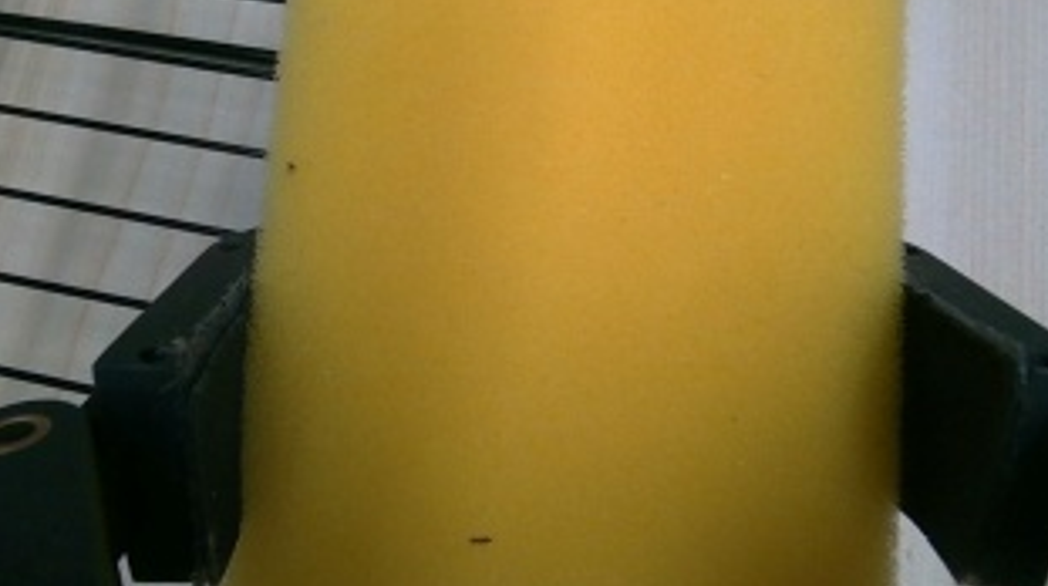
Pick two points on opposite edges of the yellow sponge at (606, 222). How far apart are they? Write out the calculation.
True span ≈ 6.7 cm
Edges: (267, 217), (897, 228)
Span in pixels = √((897 - 267)² + (228 - 217)²) = 630 px
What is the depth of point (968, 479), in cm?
7.0
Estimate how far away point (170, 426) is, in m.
0.065
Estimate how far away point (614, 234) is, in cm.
7.1
